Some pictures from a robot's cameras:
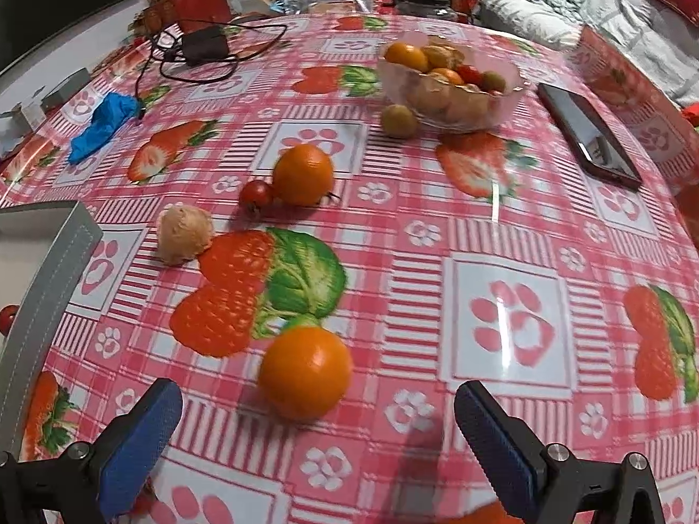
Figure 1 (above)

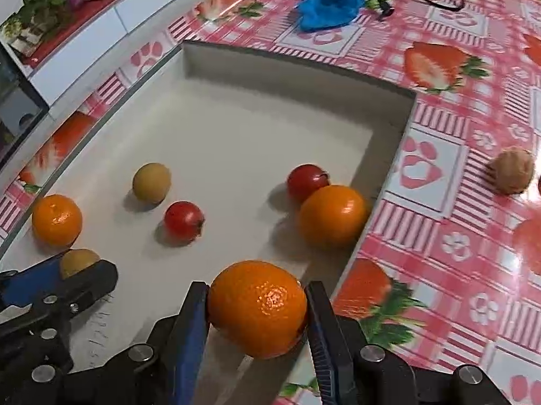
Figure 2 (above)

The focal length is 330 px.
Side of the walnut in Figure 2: right.
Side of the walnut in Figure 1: left.
